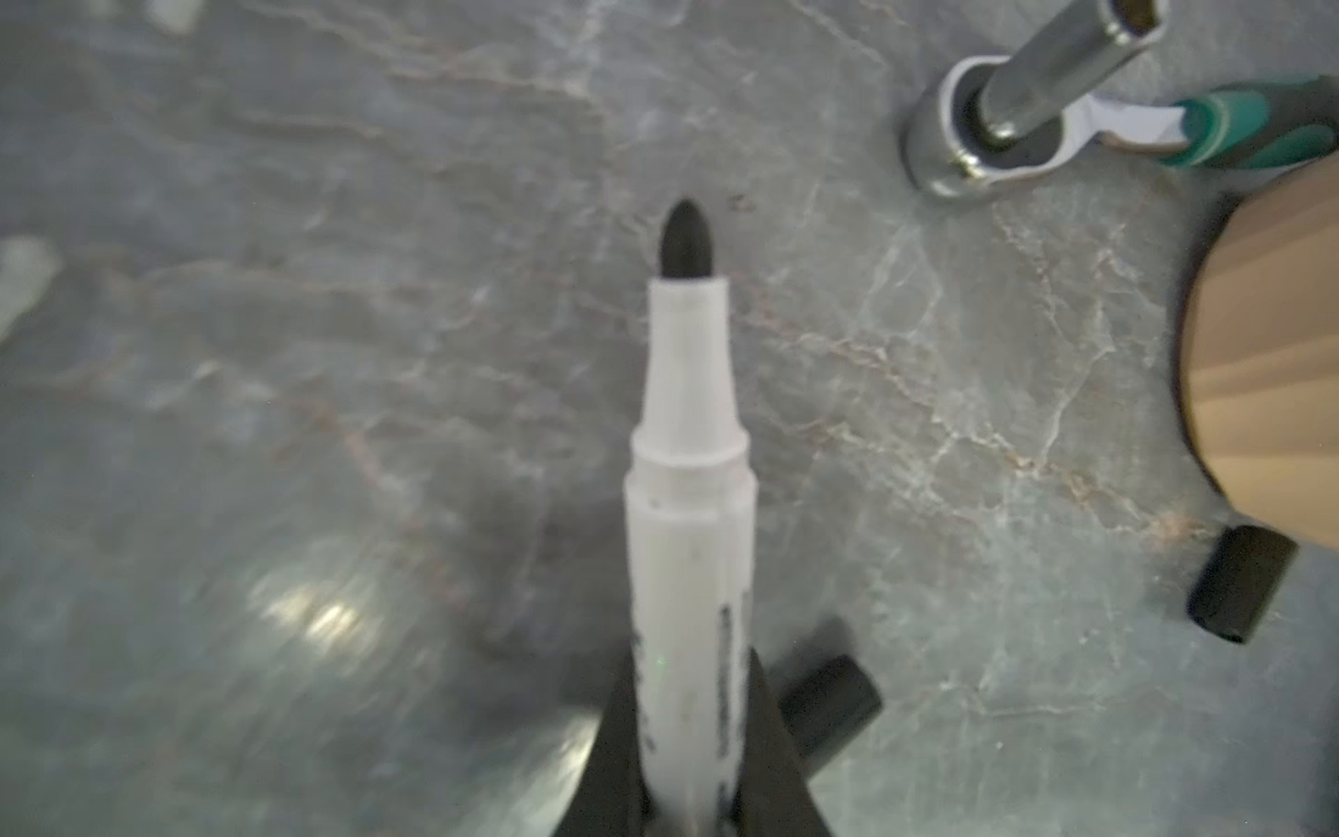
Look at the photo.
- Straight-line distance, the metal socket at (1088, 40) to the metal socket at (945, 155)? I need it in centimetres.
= 2.6
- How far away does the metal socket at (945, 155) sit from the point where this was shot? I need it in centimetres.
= 10.2
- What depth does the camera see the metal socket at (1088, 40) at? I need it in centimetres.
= 7.8
